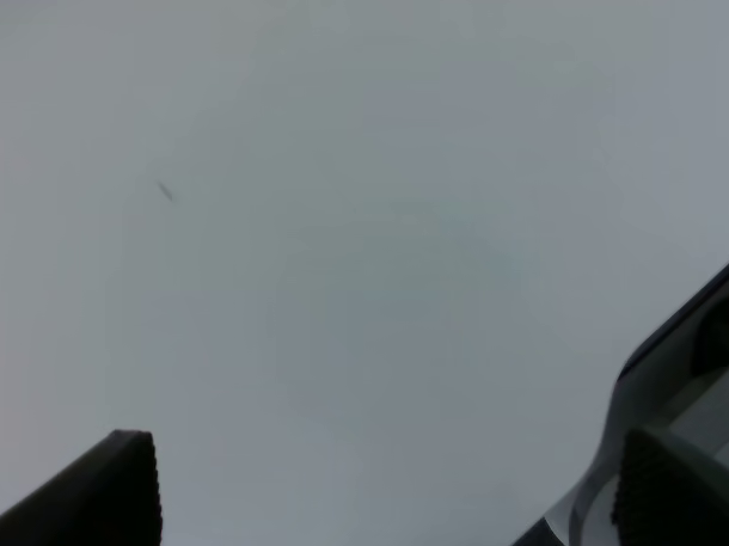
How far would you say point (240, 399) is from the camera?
32.4 cm

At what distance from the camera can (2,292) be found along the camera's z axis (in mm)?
333

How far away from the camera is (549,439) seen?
318 millimetres

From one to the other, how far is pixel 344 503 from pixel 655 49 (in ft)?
0.792

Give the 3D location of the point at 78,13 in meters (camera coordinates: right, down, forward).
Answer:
(-0.131, -0.119, 0.337)

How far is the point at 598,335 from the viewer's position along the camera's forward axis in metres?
0.319

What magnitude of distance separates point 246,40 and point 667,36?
0.612ft

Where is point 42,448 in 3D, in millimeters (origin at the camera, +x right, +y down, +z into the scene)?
(-144, 78, 328)

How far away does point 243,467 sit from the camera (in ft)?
1.060

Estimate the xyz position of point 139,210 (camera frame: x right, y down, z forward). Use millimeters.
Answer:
(-102, -28, 331)

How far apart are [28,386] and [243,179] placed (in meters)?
0.134

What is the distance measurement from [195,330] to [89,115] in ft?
0.361

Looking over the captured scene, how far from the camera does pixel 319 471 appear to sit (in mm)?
322

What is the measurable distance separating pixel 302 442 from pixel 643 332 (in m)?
0.156

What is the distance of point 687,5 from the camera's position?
1.055 ft

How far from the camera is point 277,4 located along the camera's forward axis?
1.085 feet

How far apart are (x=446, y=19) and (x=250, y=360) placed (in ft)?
0.574

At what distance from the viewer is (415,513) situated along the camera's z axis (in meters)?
0.320
